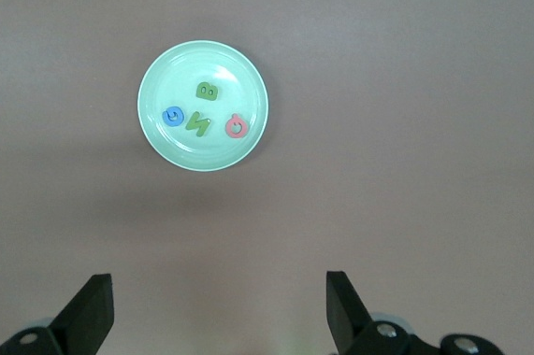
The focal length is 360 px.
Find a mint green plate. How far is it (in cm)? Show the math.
Location: (202, 99)
Edge pixels: (156, 59), (249, 152)
Size in pixels = sqrt((249 - 156)^2 + (152 - 59)^2) = 132 px
Physical size ≈ 19.9 cm
Depth = focal length * physical size / size in pixels = 360 * 19.9 / 132 = 54.3 cm
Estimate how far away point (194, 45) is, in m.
0.54
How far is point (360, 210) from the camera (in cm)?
59.7
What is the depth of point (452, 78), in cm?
55.4
